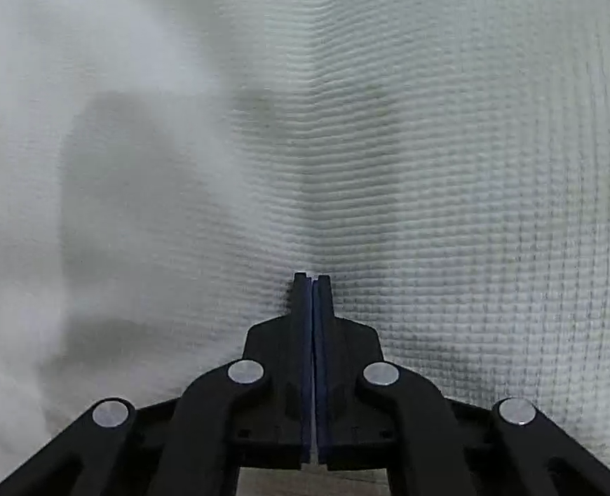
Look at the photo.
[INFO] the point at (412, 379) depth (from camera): 3 inches
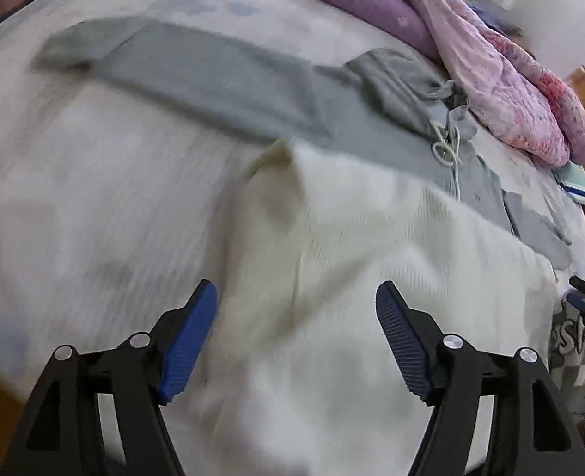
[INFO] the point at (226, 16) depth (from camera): 14 inches
